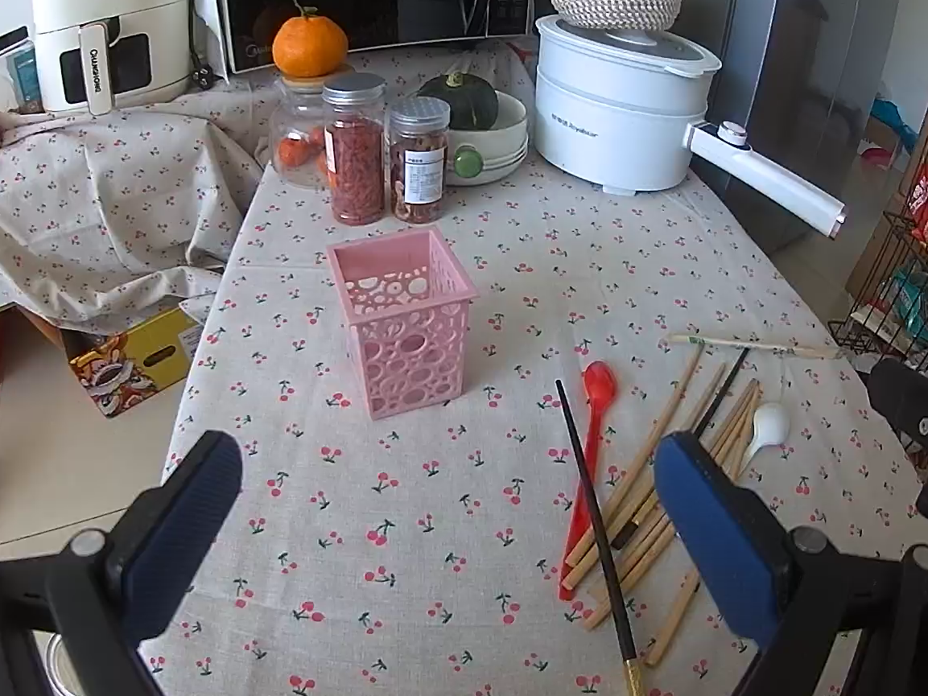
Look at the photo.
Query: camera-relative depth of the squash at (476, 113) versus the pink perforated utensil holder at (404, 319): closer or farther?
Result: farther
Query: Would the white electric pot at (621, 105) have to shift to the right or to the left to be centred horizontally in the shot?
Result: left
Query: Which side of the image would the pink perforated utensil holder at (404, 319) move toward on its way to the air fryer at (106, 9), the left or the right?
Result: left
